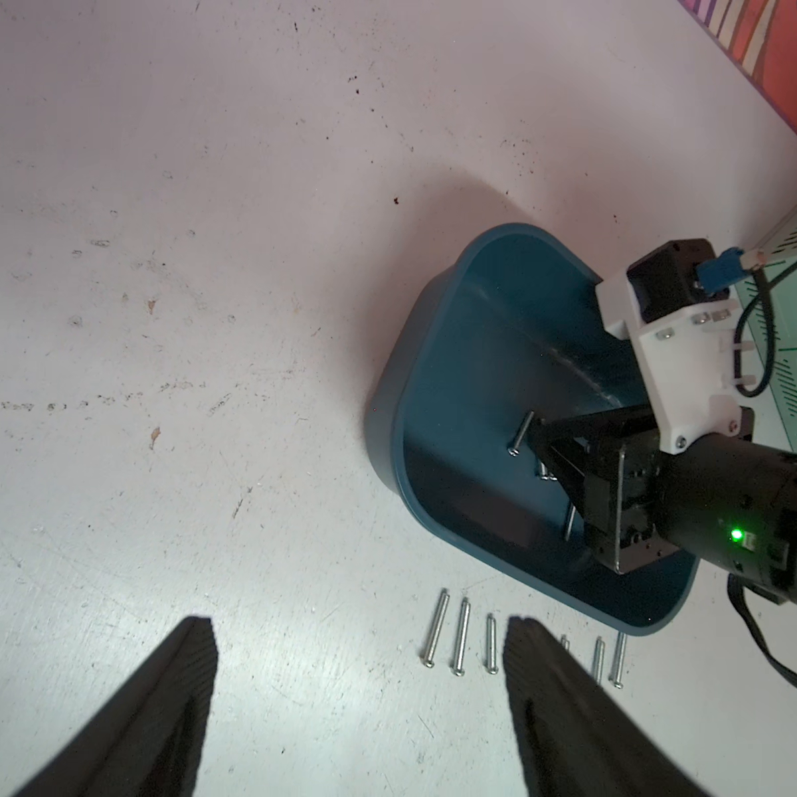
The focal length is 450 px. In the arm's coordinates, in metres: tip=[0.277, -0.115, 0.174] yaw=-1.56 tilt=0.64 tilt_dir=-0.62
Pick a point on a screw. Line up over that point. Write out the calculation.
Screw: pixel (441, 607)
Going straight down, the gripper lands at: (237, 501)
Error right in the picture ≈ 0.130 m
Error up in the picture ≈ -0.073 m
Picture right, in the arm's axes = (cos(yaw), sin(yaw)) = (cos(-1.56), sin(-1.56)) = (0.011, -1.000)
Picture up, in the arm's axes = (-sin(yaw), cos(yaw)) = (1.000, 0.011)
Move = error right × picture right + error up × picture up = 0.130 × (0.011, -1.000) + (-0.073) × (1.000, 0.011) = (-0.072, -0.131) m
Goal = tip + move = (0.277, -0.115) + (-0.072, -0.131) = (0.205, -0.246) m
Length of the move = √((-0.072)² + (-0.131)²) = 0.149 m
Lined up before the move (within 0.02 m)? 0.149 ≥ 0.02, so no
